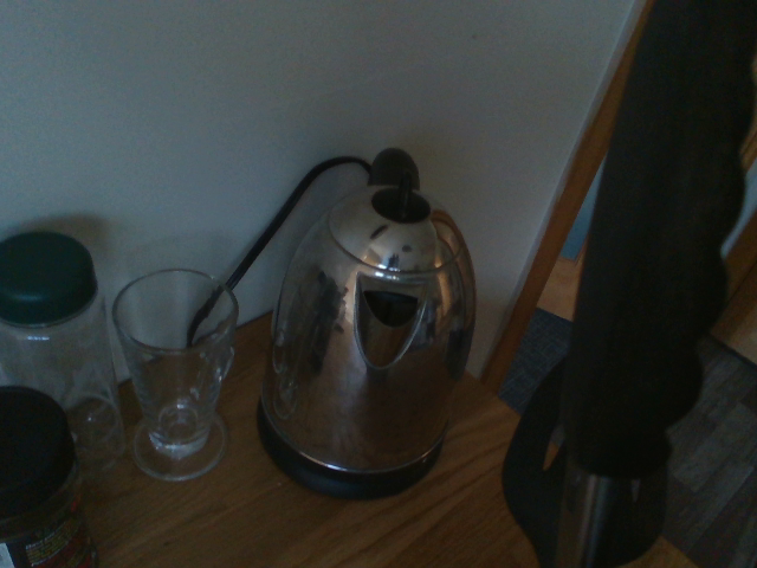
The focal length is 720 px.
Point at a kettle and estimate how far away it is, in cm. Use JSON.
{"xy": [374, 318], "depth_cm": 41.7}
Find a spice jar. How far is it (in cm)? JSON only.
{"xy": [43, 529], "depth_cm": 34.9}
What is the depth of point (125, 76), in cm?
39.6
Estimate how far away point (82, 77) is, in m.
0.380
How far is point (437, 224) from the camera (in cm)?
42.9
